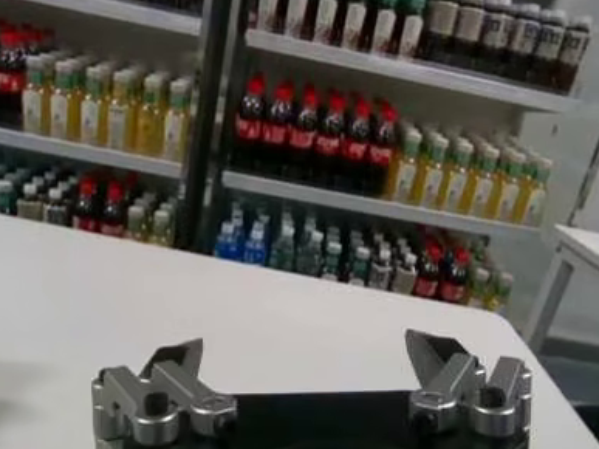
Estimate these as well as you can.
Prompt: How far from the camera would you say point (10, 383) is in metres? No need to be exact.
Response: 0.4 m

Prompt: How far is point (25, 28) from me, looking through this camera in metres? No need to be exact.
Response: 1.5 m

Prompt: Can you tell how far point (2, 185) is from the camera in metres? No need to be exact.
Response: 1.4 m

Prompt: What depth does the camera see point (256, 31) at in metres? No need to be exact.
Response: 1.3 m

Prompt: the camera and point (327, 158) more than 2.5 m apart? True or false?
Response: false

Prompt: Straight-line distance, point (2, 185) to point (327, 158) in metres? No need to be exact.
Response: 0.9 m

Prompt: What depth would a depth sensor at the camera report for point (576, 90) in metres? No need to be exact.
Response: 1.4 m

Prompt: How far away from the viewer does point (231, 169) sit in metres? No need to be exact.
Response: 1.3 m

